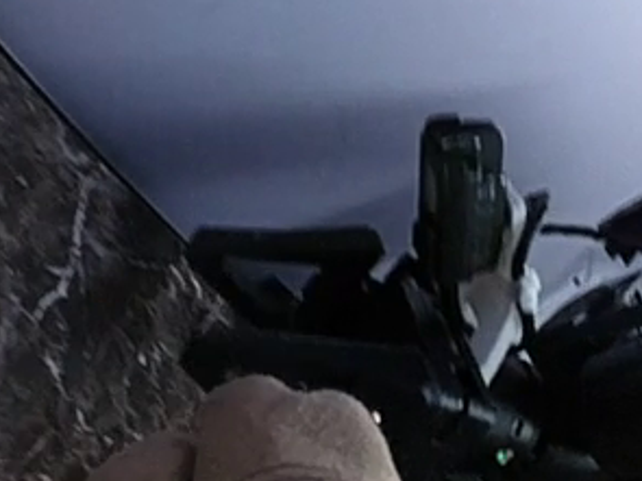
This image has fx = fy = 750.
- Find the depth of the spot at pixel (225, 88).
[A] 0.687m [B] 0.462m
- A
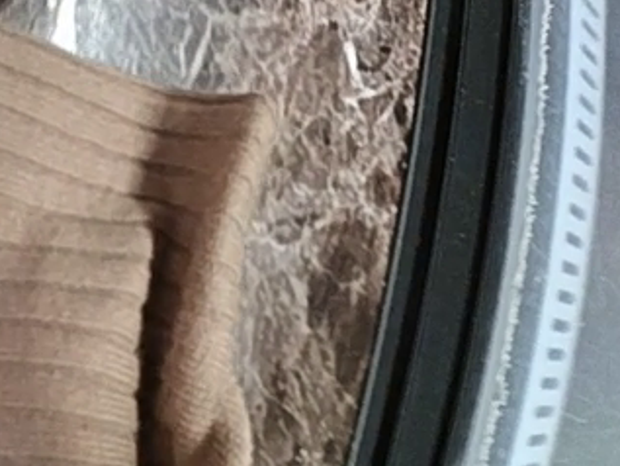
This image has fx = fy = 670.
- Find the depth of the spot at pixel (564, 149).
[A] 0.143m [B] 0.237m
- B
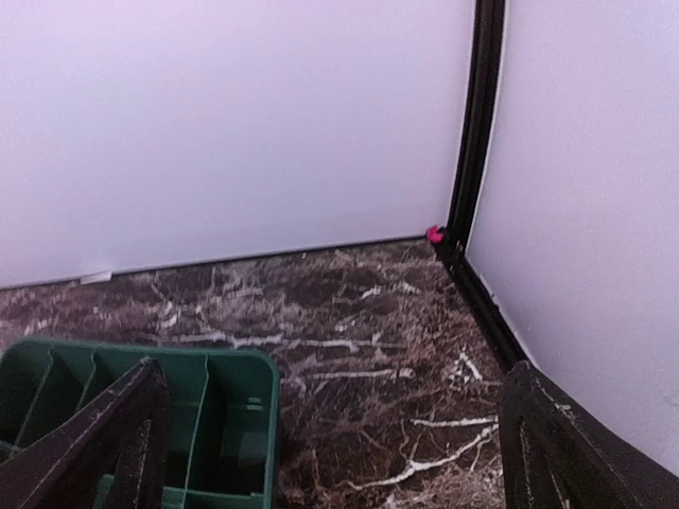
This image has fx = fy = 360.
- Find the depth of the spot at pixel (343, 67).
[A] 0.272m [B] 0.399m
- B
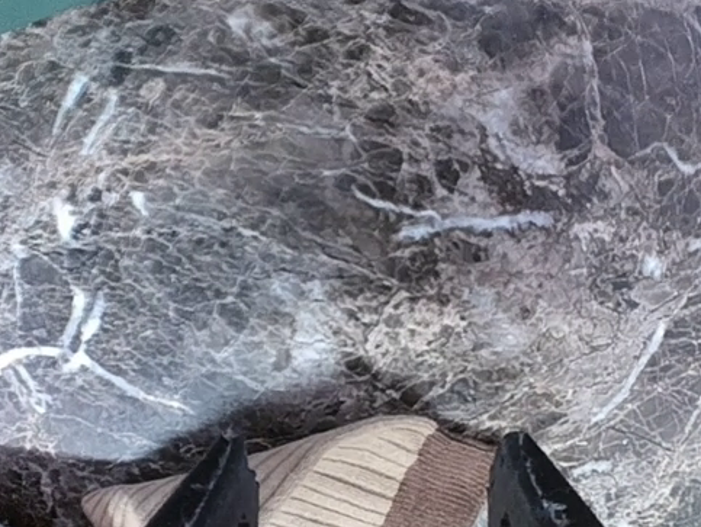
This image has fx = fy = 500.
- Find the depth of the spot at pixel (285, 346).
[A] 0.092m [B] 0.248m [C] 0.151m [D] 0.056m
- C
